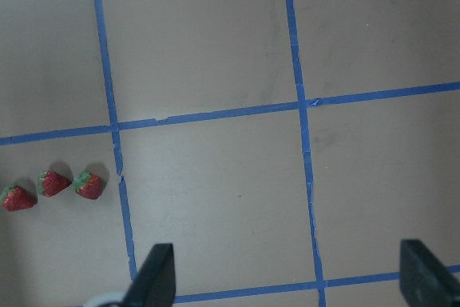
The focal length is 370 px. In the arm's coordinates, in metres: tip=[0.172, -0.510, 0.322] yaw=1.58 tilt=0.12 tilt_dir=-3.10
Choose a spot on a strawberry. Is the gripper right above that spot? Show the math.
Strawberry: at (14, 198)
Spot straight below the gripper: (270, 165)
Offset right in the image ≈ -0.319 m
Offset up in the image ≈ -0.033 m
Image right, in the arm's axes = (cos(yaw), sin(yaw)) = (cos(1.58), sin(1.58)) = (-0.009, 1.000)
Image up, in the arm's axes = (-sin(yaw), cos(yaw)) = (-1.000, -0.009)
Move = offset right × image right + offset up × image up = -0.319 × (-0.009, 1.000) + (-0.033) × (-1.000, -0.009) = (0.036, -0.319) m
New position = tip + move = (0.172, -0.510) + (0.036, -0.319) = (0.208, -0.829) m
Length of the move = √(0.036² + (-0.319)²) = 0.321 m
Lined up (within 0.02 m)? 0.321 ≥ 0.02, so no
